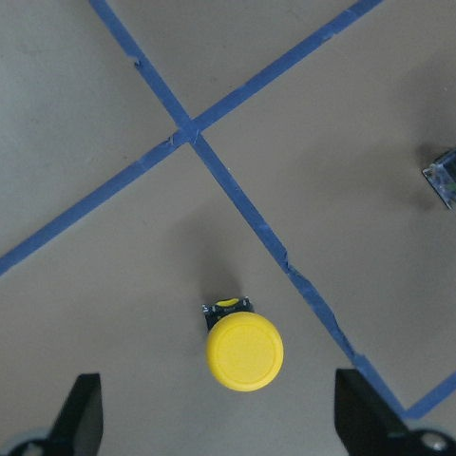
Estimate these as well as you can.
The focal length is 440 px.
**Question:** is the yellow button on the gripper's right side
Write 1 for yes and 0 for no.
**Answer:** 1

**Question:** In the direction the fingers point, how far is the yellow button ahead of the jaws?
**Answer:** 9.5 centimeters.

